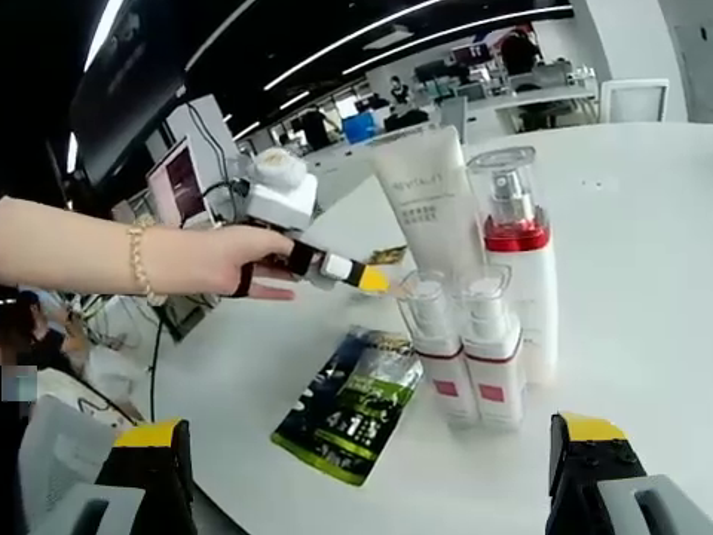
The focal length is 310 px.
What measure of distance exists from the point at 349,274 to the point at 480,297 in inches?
8.16

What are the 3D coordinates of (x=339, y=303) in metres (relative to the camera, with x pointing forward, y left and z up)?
(0.429, 0.024, -0.050)

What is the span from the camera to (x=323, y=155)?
3150mm

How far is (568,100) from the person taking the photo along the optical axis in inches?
66.61

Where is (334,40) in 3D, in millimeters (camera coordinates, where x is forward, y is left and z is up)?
(4105, 384, 3674)

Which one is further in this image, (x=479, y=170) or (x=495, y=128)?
(x=495, y=128)

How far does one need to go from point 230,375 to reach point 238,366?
1.7cm

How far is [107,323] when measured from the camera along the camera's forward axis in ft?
4.454

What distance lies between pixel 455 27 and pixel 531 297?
599.1 centimetres

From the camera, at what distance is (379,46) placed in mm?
4689

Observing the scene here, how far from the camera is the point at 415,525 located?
0.478 ft

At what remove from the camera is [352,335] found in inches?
13.72

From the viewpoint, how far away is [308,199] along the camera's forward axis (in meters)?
0.311

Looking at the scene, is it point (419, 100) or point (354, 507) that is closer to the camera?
point (354, 507)

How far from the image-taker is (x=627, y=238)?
272mm

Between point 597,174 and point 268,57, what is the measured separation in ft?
16.294

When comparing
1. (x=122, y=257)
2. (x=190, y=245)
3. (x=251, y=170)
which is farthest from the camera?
(x=251, y=170)

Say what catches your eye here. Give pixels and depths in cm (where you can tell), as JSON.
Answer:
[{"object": "desk", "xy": [669, 312]}, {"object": "green sachet", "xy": [349, 404], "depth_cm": 25.7}, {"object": "standing white tube", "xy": [428, 208], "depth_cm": 18.3}]
